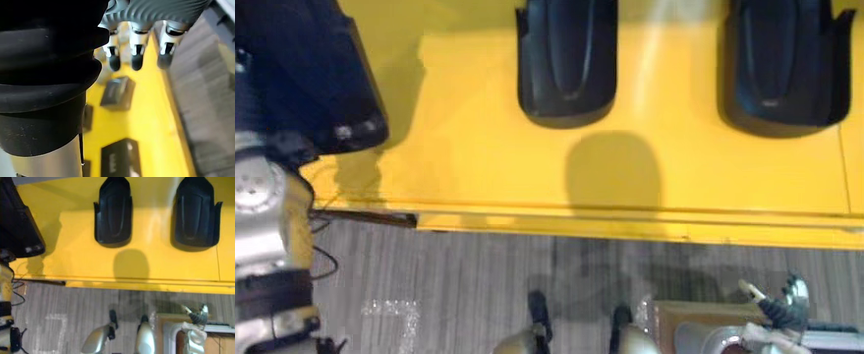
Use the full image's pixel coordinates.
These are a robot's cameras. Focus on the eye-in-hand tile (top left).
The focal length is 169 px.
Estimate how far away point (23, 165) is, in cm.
6.7
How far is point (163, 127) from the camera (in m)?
0.480
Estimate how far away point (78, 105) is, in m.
0.066
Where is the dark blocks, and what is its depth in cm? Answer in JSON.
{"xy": [119, 164], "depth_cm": 46.4}
